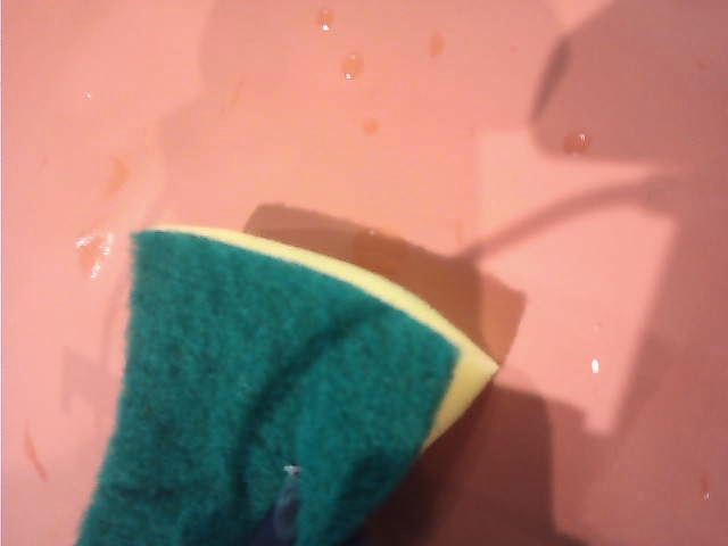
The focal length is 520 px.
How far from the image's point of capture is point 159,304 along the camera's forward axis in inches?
4.17

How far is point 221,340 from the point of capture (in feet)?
0.328

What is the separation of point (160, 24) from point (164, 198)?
2.04 inches

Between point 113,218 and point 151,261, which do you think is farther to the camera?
point 113,218

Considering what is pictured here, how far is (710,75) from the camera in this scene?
0.085 meters

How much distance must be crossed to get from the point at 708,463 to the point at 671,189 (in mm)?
44

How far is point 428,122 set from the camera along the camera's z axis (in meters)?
0.108

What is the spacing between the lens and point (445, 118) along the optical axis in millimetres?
106

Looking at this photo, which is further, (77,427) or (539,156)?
(77,427)

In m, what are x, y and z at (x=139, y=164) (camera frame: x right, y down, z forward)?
(-0.067, -0.031, 0.150)

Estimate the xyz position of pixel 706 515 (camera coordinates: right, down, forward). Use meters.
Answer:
(0.053, 0.038, 0.081)

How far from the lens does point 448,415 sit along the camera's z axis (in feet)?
0.301

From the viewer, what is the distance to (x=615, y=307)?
89 mm

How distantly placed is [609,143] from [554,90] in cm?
1.5

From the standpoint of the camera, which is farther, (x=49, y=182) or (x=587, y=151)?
(x=49, y=182)

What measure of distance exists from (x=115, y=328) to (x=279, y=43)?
0.091m

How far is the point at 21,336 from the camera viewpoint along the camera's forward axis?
173 millimetres

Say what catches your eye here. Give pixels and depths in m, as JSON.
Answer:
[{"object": "sponge", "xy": [274, 388], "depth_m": 0.094}]
